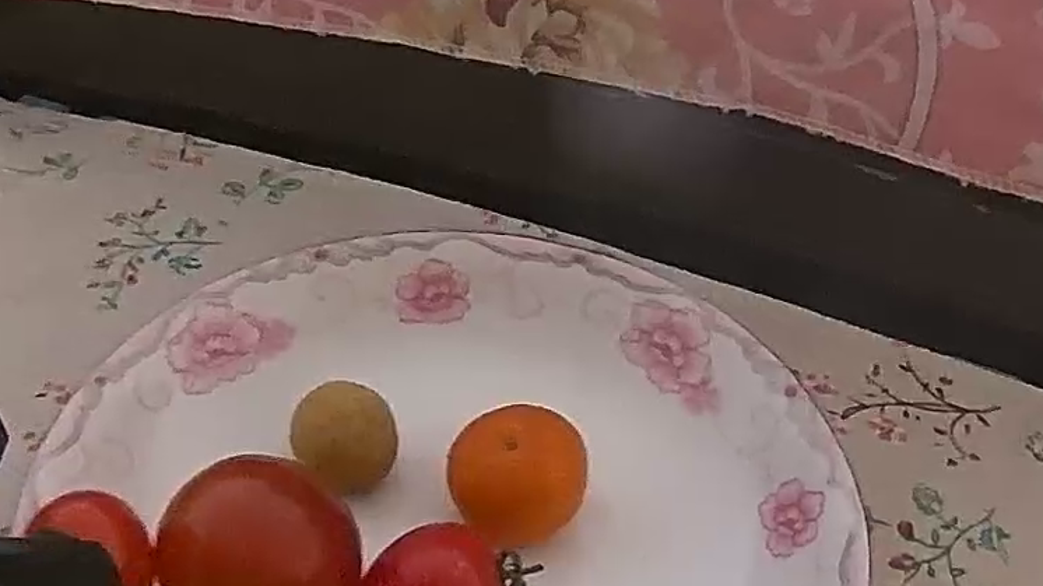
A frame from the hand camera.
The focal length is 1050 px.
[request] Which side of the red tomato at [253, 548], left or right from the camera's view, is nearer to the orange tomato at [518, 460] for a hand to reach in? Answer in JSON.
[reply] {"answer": "right"}
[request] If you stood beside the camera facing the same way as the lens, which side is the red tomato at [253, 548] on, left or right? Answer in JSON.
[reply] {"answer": "left"}
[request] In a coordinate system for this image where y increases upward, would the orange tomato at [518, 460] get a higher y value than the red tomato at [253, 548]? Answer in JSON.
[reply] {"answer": "yes"}
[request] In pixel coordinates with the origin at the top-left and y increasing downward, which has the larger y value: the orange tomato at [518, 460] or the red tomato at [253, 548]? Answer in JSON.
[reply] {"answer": "the red tomato"}
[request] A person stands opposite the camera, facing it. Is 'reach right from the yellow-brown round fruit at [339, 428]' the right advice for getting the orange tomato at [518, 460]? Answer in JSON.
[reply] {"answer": "no"}
